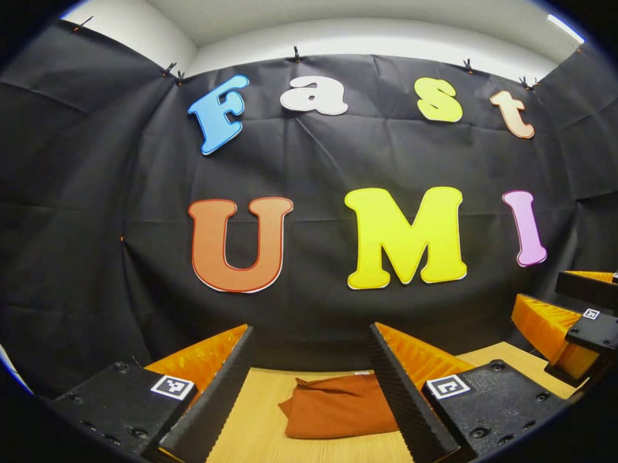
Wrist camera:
**Question:** how far the black cloth wall at (326,163) from the surface at (208,351)
**Answer:** My estimate is 25.2 inches.

**Question:** Compute the depth of the black cloth wall at (326,163) in camera coordinates.
**Answer:** The depth is 26.1 inches.

**Question:** Is it the surface at (208,351) or the rust-orange garment at (337,409) that's closer to the camera?
**Answer:** The surface at (208,351) sits closer.

**Question:** depth of the surface at (495,245)
**Answer:** It's roughly 22.7 inches from the lens.

**Question:** What's the range from the camera to the surface at (140,118)?
**Answer:** Its depth is about 25.4 inches.

**Question:** how far away is the surface at (325,332) from the camera in this shot
**Answer:** Somewhere near 24.3 inches.

